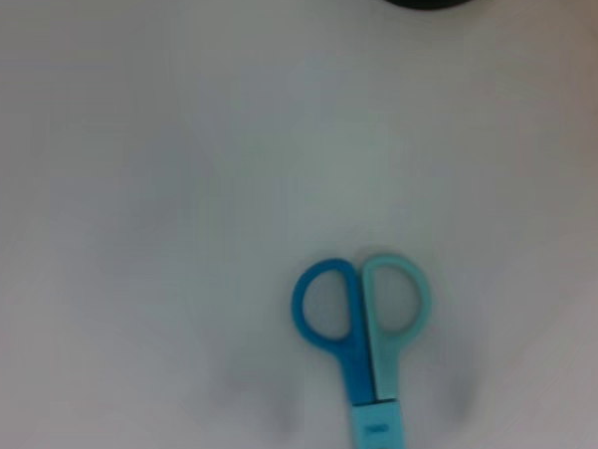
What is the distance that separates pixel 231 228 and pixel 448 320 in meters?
0.09

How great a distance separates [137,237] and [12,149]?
0.194ft

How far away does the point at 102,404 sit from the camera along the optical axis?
22.7 cm

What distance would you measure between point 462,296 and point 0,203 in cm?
18.1

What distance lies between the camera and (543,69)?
245 mm

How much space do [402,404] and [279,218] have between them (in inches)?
3.36

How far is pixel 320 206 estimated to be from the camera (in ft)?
0.78

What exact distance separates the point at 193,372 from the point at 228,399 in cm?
1.7

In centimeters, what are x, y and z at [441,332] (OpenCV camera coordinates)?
(5.5, 4.2, 23.2)

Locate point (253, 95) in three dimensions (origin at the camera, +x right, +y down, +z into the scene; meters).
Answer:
(-0.018, -0.052, 0.242)

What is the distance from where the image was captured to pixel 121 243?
0.23 metres

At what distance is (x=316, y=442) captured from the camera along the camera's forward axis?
22.7 cm

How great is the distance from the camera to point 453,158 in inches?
9.46

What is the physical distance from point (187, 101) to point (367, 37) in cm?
7.7

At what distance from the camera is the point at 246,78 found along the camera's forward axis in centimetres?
24.2

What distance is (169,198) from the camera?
0.24m

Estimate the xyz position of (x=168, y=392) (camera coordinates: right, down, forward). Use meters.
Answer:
(-0.049, 0.063, 0.228)

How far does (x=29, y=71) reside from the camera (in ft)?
0.79
